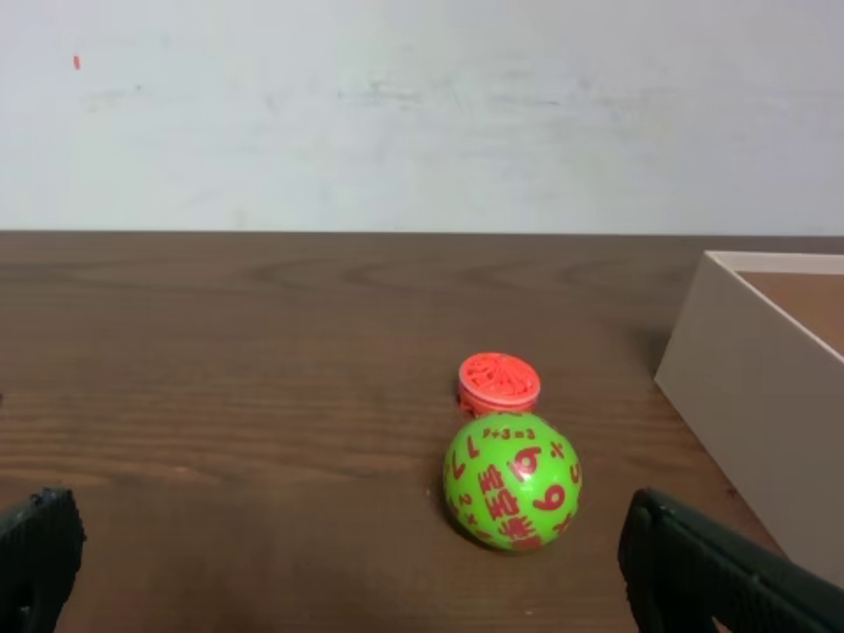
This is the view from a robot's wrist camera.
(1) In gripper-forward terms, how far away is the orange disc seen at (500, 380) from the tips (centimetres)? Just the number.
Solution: 24.1
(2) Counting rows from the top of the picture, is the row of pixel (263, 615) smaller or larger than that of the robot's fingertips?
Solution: larger
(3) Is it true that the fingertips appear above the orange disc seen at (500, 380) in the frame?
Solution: no
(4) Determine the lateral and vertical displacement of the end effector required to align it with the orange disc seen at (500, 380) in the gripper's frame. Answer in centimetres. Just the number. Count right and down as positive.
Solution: +10.1, +12.5
